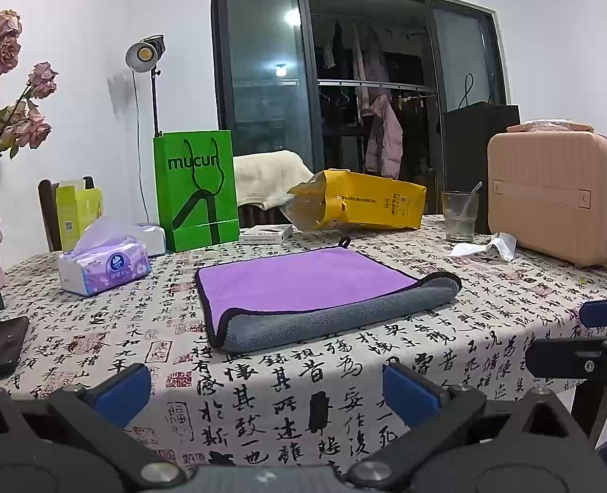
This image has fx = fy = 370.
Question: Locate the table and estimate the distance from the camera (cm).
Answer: (455, 342), 33 centimetres

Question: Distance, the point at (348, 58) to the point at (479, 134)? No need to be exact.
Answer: 321 centimetres

